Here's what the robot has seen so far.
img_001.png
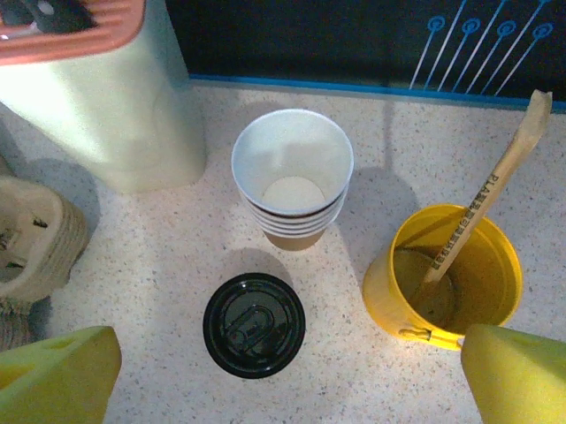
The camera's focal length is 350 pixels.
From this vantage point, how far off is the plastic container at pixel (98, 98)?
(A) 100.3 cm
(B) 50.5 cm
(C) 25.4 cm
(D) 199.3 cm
C
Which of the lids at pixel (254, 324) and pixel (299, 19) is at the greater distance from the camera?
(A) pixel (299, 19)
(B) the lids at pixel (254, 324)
A
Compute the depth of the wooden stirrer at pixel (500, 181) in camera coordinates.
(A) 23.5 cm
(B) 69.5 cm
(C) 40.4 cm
A
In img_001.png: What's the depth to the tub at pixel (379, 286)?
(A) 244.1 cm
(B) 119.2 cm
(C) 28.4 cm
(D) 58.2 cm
C
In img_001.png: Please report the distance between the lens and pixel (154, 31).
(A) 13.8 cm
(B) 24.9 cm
B
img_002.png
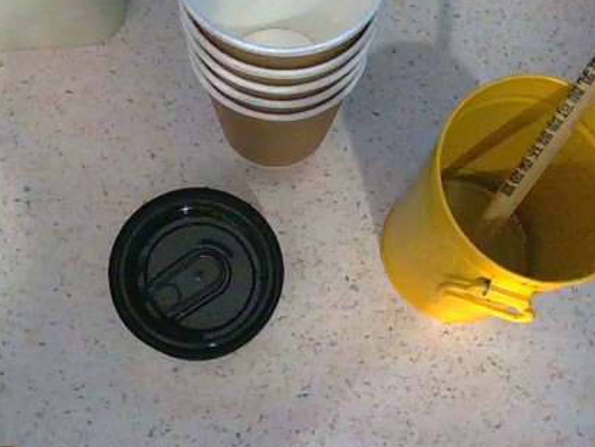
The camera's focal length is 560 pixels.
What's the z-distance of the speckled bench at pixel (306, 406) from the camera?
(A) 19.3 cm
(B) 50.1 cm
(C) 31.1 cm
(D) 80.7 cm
C
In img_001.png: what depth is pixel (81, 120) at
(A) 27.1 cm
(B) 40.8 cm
A
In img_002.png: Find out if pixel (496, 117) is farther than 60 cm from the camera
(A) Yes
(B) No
B
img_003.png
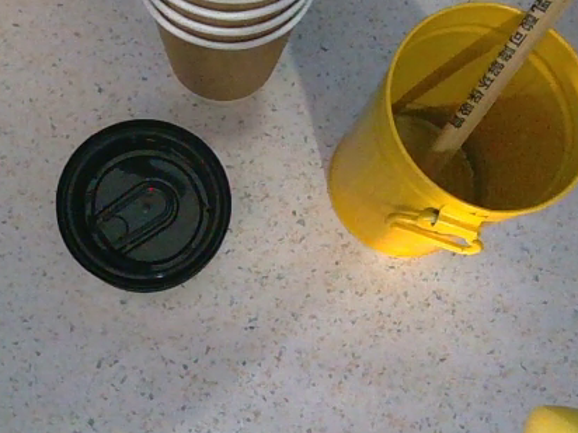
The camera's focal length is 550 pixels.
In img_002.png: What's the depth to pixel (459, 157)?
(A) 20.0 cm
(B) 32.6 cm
B
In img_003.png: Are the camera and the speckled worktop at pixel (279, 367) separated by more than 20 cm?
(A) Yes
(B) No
A
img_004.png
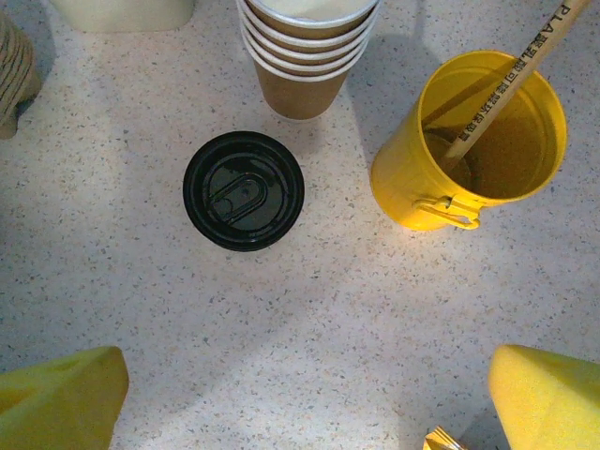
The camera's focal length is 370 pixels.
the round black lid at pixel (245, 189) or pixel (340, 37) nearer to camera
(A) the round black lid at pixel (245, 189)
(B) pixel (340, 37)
B
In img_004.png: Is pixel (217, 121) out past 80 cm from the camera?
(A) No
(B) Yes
A
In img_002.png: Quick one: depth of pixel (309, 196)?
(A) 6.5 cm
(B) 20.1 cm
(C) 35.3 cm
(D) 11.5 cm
C
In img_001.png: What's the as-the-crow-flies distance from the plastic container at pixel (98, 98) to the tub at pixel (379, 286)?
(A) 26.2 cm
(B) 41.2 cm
A
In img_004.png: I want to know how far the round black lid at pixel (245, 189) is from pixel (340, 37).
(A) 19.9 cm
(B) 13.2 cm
B
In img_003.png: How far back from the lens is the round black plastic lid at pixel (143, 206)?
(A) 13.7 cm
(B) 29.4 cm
B
